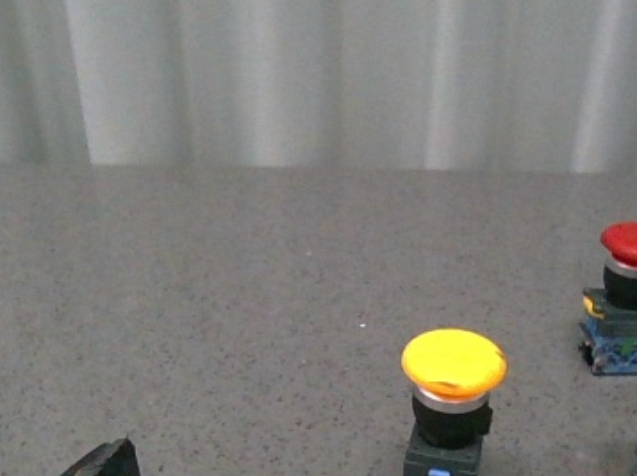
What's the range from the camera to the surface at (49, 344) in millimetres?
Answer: 411 mm.
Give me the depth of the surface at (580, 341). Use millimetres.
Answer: 399 mm.
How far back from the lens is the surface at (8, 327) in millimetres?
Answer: 429 mm.
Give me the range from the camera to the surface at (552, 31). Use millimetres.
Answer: 634 mm.
